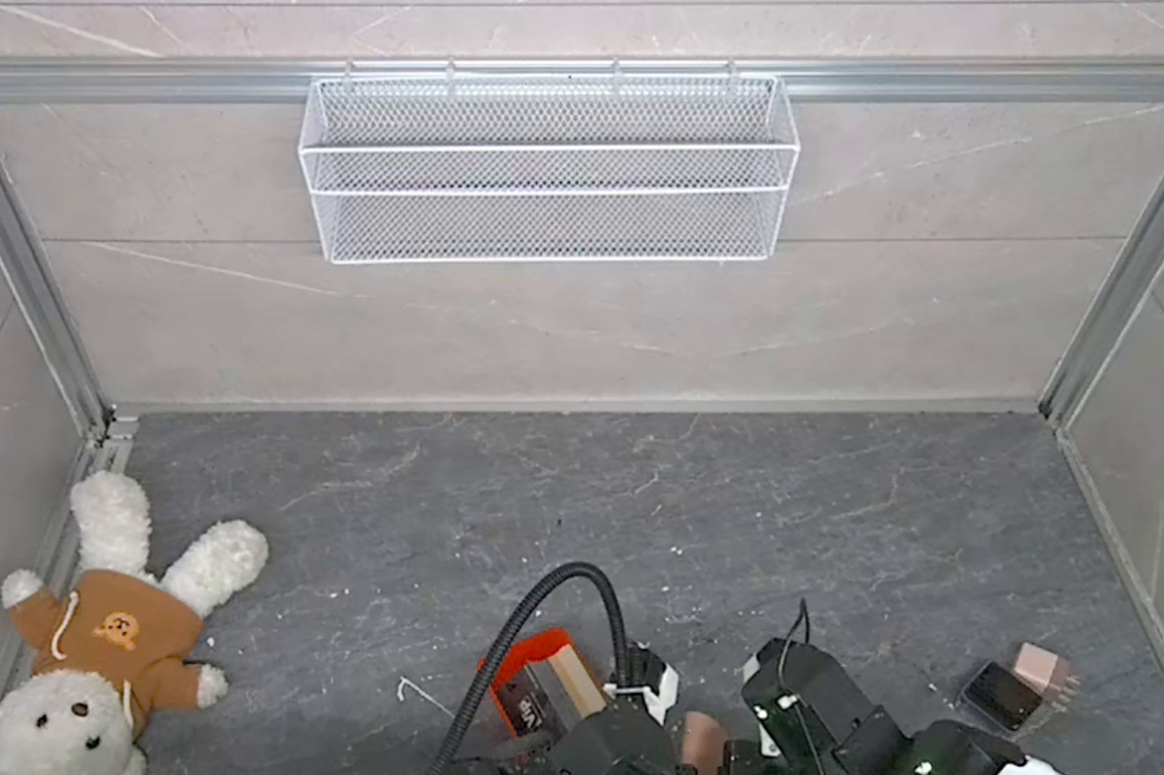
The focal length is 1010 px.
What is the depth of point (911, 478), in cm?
117.2
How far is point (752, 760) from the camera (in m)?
0.746
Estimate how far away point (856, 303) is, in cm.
115.5
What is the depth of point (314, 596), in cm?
106.3
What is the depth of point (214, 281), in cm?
111.8
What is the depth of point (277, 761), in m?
0.945
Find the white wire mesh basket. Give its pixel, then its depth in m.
(693, 200), 1.005 m
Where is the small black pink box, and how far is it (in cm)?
(1006, 696), 96.0 cm
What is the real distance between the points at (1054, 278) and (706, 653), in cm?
58.4
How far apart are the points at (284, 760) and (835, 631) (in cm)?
56.0
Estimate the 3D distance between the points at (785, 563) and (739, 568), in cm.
5.2
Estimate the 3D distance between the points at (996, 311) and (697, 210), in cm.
41.0
